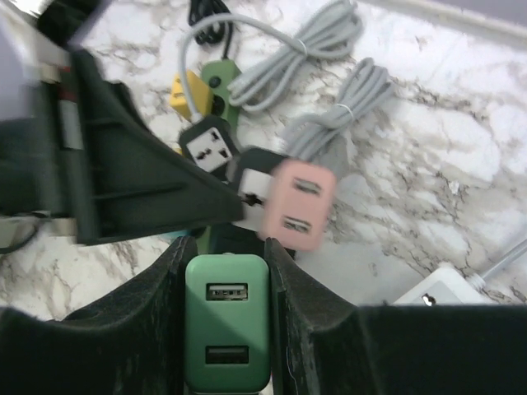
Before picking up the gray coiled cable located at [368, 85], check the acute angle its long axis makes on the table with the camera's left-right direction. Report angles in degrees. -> 42
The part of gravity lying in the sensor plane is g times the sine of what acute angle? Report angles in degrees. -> 26
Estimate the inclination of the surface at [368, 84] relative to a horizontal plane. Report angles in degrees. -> 12
